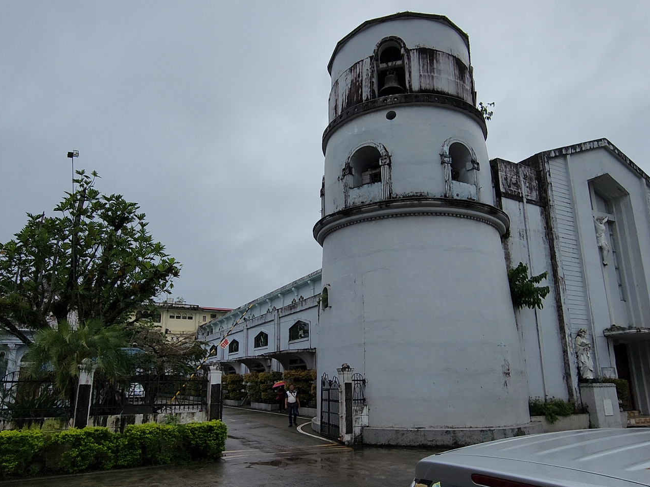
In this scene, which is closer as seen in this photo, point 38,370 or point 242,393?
point 38,370

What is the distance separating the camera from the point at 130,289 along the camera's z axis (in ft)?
41.8

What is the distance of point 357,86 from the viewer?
16.8 metres

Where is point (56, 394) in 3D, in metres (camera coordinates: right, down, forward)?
(-5.80, 3.26, 10.81)

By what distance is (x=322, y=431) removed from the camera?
15.1m

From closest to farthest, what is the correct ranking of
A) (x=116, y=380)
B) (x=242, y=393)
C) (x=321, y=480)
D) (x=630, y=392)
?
1. (x=321, y=480)
2. (x=116, y=380)
3. (x=630, y=392)
4. (x=242, y=393)

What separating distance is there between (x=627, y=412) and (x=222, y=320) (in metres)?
32.6

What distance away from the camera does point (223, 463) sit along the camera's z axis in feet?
35.1

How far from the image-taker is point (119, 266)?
12.7 m

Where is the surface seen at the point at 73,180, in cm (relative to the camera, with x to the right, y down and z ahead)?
(-684, -172, 1357)

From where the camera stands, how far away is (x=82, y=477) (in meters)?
9.30

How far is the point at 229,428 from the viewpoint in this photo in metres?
17.8

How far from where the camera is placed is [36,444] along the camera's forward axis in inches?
364

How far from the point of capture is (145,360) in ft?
40.6

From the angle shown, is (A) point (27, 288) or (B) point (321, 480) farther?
(A) point (27, 288)

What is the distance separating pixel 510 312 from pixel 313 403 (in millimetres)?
11089

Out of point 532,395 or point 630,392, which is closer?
point 532,395

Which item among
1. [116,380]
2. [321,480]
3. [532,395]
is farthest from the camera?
[532,395]

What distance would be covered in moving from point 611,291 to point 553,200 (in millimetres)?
4713

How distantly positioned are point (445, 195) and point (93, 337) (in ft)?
33.0

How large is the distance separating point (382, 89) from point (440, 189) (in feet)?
13.3

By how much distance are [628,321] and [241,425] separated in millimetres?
15799

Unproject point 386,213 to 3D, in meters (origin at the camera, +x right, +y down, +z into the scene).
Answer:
(1.78, -0.88, 14.69)
